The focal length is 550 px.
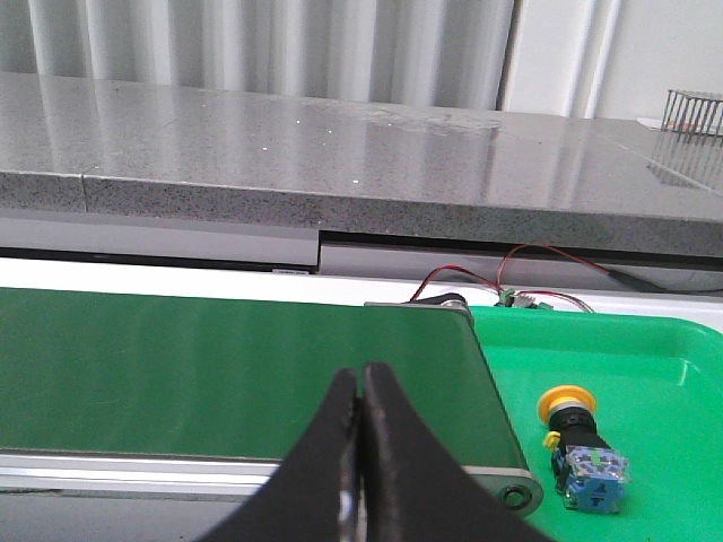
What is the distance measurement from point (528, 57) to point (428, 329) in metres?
0.867

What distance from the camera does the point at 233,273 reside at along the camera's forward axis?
582 millimetres

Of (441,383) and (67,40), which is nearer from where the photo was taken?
(441,383)

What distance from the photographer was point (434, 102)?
1082 mm

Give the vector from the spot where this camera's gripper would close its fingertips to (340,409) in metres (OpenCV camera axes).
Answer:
(-0.006, -0.007, -0.025)

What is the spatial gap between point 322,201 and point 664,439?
13.67 inches

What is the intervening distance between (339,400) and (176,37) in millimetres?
1078

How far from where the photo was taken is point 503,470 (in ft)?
0.878

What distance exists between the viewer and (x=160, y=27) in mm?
1015

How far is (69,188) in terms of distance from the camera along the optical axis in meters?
0.538

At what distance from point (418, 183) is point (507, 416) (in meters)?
0.343

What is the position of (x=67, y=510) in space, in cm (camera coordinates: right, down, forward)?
(-13.9, 12.1, 26.9)

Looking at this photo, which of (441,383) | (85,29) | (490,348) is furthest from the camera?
(85,29)

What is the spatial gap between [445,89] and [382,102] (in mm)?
124

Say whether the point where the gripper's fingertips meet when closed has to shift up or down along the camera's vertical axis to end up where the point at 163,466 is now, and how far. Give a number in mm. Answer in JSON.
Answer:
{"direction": "down", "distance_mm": 65}

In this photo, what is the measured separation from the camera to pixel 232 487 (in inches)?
10.44

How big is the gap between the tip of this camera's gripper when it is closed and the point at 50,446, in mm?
214

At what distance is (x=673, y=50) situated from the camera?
108.0cm

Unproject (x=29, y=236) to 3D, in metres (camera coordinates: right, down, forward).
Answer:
(-0.331, -0.022, 0.566)

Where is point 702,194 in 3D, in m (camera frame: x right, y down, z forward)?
(0.397, -0.073, 0.648)

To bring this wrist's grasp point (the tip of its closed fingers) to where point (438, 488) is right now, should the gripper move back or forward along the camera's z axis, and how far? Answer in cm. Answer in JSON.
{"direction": "back", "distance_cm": 4.7}

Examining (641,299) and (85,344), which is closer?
(85,344)

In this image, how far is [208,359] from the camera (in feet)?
1.086

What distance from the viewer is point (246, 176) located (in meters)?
0.576

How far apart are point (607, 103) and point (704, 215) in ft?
2.050

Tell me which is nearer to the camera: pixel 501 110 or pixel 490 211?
pixel 490 211

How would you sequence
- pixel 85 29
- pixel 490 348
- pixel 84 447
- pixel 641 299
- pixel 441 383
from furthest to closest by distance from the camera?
pixel 85 29
pixel 641 299
pixel 490 348
pixel 441 383
pixel 84 447
